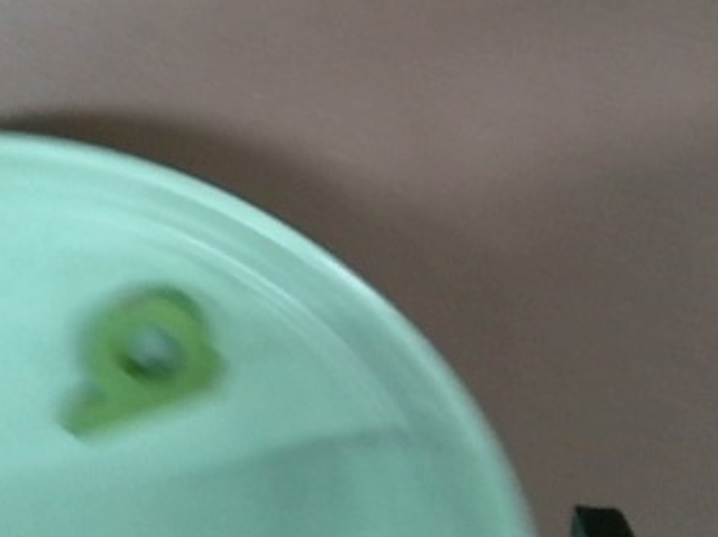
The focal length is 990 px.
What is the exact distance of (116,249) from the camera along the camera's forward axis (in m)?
0.192

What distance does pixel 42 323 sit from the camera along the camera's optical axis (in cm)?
20.0

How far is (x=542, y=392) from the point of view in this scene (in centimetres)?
21.1

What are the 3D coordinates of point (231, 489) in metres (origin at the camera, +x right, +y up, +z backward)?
(-0.027, -0.046, -0.211)

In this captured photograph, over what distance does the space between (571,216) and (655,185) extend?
0.058ft

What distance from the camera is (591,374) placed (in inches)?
8.28

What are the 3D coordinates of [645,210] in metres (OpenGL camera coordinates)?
(0.057, 0.012, -0.200)

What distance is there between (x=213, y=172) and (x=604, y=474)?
4.14 inches

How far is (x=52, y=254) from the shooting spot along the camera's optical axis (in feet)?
0.635

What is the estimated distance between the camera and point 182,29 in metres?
0.188

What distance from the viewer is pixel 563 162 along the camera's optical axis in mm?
197

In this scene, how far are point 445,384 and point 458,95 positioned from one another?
0.185 ft

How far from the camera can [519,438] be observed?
21.4 cm

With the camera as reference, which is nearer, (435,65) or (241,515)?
(435,65)

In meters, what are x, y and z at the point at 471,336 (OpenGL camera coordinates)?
(0.023, -0.014, -0.207)

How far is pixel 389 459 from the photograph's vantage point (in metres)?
0.202

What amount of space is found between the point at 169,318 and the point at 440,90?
6.9 cm

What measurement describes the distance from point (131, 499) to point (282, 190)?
0.074 meters

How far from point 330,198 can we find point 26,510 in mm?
93

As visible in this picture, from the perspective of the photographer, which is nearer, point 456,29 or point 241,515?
point 456,29
